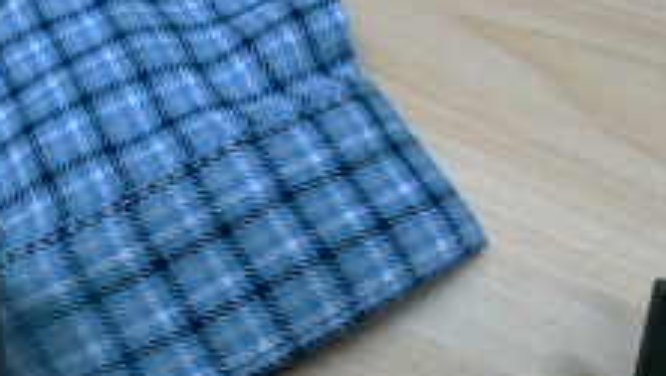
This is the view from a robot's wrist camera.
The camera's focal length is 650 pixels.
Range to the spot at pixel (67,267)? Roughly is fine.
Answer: Approximately 0.10 metres.
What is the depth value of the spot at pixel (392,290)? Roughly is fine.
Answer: Approximately 0.10 metres.
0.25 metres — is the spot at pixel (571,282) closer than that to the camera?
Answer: Yes.
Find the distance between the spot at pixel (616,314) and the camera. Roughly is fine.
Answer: Approximately 0.11 metres.
